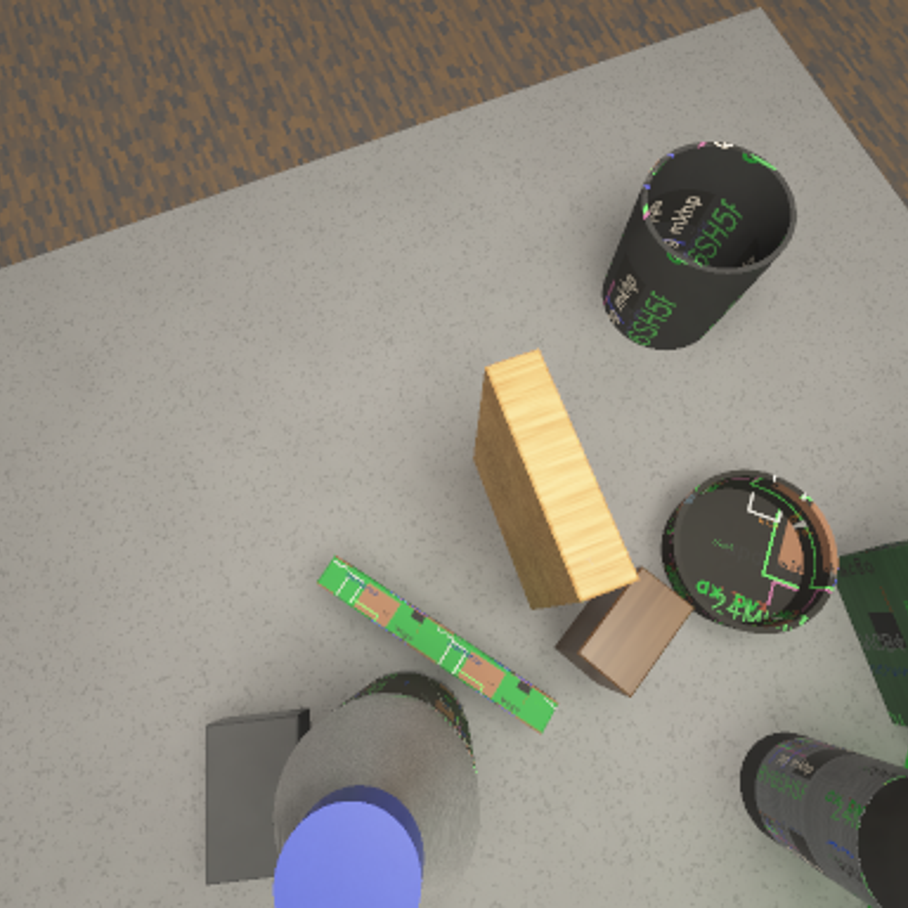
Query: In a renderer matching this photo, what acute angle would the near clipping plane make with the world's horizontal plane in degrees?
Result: 15 degrees
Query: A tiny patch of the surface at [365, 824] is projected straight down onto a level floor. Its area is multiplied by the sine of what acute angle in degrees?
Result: 90 degrees
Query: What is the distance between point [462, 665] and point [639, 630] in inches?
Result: 3 inches
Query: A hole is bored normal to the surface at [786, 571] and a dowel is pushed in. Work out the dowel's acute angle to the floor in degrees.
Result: 90 degrees
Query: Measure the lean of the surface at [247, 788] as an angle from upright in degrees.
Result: 90 degrees
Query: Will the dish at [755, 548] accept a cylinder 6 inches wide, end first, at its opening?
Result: no
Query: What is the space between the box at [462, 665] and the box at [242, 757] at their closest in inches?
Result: 2 inches
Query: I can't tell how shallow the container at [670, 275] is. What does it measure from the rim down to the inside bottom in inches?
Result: 3 inches
